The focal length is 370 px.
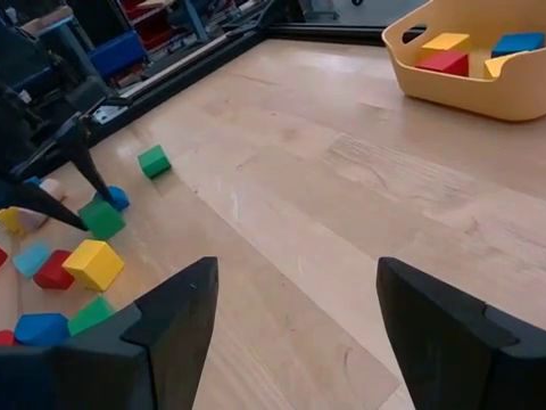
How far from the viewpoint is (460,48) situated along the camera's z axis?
1.111 ft

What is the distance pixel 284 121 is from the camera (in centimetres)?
41.4

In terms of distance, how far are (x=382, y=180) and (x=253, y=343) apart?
0.506ft

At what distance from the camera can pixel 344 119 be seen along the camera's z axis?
374mm

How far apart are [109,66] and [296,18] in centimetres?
309.9

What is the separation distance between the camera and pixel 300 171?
333 millimetres

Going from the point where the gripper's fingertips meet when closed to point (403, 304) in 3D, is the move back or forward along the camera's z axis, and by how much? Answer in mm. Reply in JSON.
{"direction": "back", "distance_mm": 20}

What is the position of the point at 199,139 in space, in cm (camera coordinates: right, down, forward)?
(-9.1, -8.1, 45.8)

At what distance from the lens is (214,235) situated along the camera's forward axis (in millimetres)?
309

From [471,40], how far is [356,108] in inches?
4.87

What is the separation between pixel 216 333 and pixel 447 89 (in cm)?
26.0

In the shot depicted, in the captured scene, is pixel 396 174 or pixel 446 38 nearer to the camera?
pixel 396 174

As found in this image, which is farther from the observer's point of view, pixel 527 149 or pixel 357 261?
pixel 527 149

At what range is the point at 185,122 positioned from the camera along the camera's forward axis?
51.5 cm

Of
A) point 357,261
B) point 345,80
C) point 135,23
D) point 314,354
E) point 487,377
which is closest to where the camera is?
point 487,377

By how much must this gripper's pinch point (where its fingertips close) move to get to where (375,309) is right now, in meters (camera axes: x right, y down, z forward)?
(0.050, 0.040, 0.100)

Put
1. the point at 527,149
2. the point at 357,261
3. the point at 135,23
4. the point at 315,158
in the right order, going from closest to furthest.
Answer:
1. the point at 357,261
2. the point at 527,149
3. the point at 315,158
4. the point at 135,23

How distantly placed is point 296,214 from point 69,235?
26.0 cm

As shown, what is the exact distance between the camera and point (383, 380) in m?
0.180

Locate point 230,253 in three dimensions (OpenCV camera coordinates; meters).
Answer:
(-0.033, 0.037, 0.285)

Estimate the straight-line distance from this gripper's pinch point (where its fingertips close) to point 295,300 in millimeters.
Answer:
130

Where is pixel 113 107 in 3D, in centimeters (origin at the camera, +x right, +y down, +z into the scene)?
(-26.6, -16.2, 60.7)

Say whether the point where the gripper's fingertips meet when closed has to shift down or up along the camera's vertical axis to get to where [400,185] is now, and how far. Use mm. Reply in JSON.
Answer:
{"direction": "up", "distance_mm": 34}

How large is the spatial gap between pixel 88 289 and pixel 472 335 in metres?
0.318

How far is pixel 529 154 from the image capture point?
0.837ft

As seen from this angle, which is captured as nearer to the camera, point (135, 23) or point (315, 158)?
point (315, 158)

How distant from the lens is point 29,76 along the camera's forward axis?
49.5 cm
